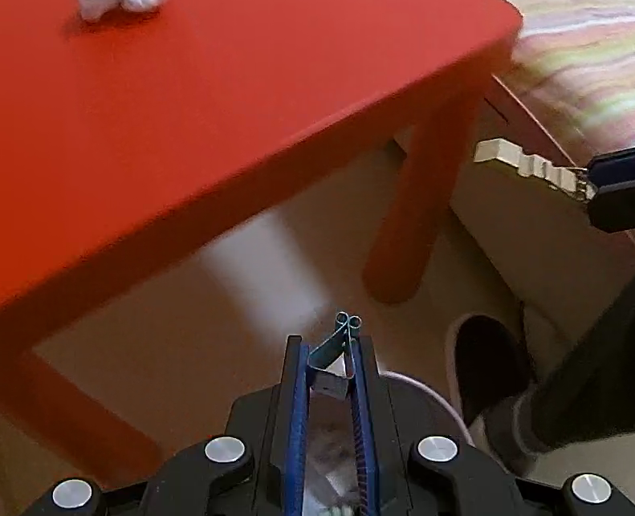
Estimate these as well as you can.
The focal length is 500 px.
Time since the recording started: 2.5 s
- What depth would a depth sensor at the camera report for pixel (140, 396)?
- 0.625 m
- Give me the range from the camera to pixel (208, 356).
- 0.667 m
- Tell me the depth offset from pixel (466, 489) to pixel (34, 316).
- 0.141 m
- Distance of the red table @ (163, 124) from the lens?
- 0.253 m
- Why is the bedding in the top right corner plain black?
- It isn't; it's striped in pastel colours.
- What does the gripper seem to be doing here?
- It seems to be holding a small metal clip over a round container, perhaps to drop it in.
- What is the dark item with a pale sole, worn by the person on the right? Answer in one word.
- Shoe
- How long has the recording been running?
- The recording has been running for 2.5 s.
